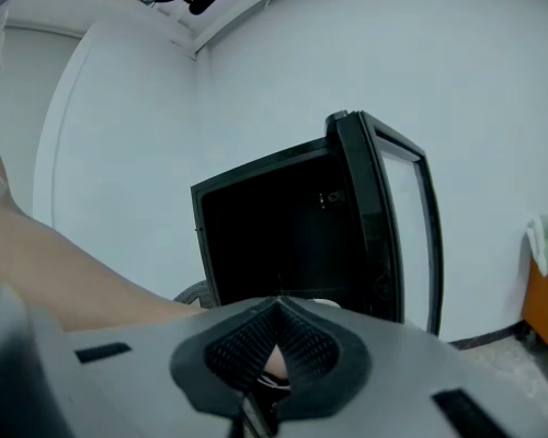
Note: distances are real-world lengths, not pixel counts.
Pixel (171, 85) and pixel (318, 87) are 110.2 cm apart.
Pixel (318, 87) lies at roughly 74.3 cm from the camera.
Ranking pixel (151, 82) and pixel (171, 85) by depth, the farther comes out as pixel (171, 85).
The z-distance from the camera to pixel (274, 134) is 88.8 cm.
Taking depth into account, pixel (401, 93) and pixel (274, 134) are 71.1 cm apart.
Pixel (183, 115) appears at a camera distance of 103.6 cm.
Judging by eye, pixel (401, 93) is 55.4 cm from the camera.
